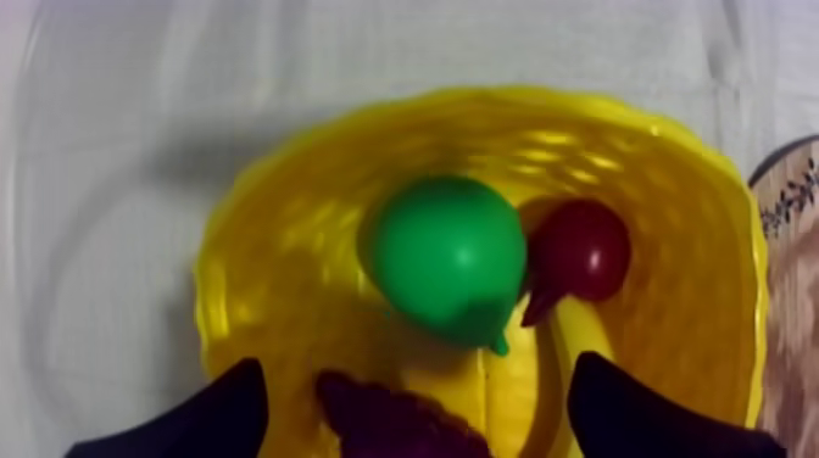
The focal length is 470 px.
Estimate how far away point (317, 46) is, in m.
0.258
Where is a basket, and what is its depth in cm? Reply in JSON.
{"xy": [488, 102], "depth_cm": 14.7}
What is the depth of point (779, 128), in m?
0.223
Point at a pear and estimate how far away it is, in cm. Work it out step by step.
Position in the image: (451, 256)
Endpoints: (427, 330), (464, 178)
Size in the image = sqrt((464 - 427)^2 + (330 - 178)^2) = 156 px
True size: about 6.7 cm
Distance from the camera = focal length * true size / size in the image = 470 * 6.7 / 156 = 20.2 cm
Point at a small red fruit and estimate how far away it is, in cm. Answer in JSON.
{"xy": [581, 250], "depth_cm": 20.6}
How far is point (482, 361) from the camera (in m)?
0.241
